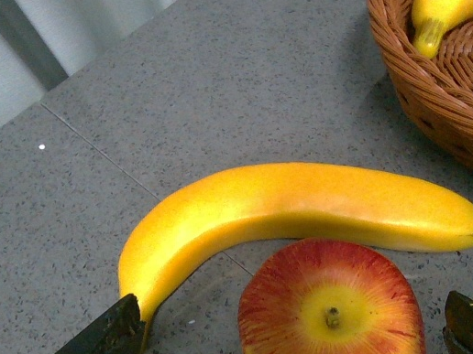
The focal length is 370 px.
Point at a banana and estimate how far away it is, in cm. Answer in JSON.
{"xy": [281, 199], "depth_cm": 18.1}
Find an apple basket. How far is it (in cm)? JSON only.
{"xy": [440, 92], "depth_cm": 16.2}
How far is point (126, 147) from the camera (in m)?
0.263
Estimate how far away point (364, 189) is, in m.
0.177
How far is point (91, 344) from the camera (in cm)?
7.6
